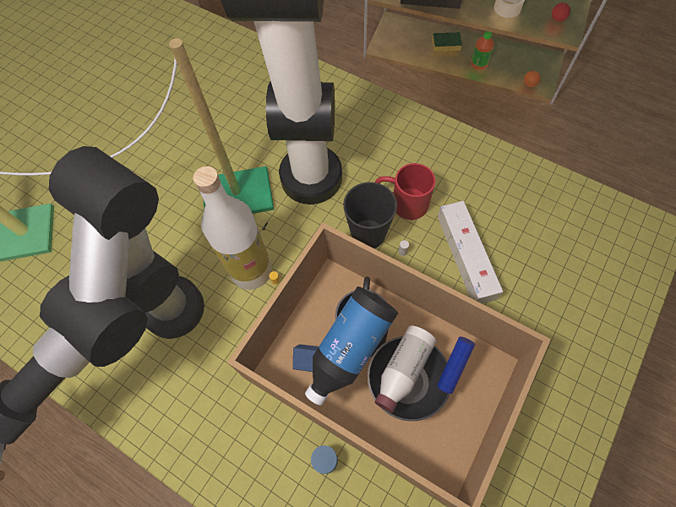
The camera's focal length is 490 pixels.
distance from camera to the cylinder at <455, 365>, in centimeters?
71.5 centimeters
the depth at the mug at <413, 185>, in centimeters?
93.2 centimeters
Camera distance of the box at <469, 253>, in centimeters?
84.3 centimeters
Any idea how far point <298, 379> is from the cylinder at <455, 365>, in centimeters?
25.4 centimeters
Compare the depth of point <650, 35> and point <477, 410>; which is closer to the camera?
point <477, 410>
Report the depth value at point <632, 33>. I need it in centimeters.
212.1 centimeters
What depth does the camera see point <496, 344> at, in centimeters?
79.7 centimeters
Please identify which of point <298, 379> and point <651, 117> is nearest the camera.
point <298, 379>
